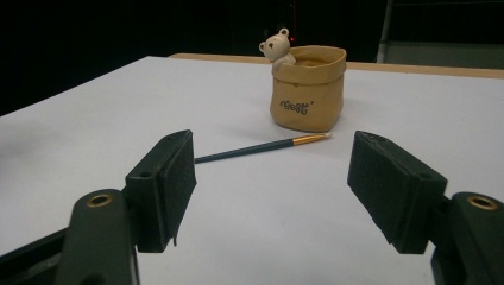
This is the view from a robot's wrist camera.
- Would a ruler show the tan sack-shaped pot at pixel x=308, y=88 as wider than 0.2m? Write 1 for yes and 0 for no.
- 0
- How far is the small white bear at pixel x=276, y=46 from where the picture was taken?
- 0.257m
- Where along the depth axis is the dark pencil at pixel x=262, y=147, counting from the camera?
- 0.274m
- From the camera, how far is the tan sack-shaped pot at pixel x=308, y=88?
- 0.259m
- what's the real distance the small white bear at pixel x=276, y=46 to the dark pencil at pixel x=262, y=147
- 0.103m
